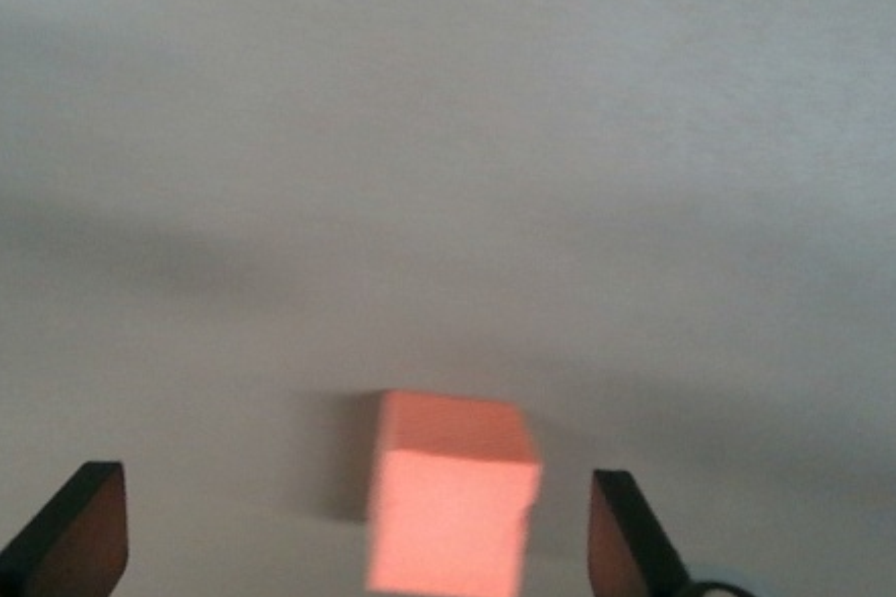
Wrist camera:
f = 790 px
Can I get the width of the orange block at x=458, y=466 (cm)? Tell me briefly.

The width of the orange block at x=458, y=466 is 6.2 cm.

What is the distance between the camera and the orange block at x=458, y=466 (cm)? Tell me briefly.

Seen from the camera, the orange block at x=458, y=466 lies at a depth of 30.7 cm.

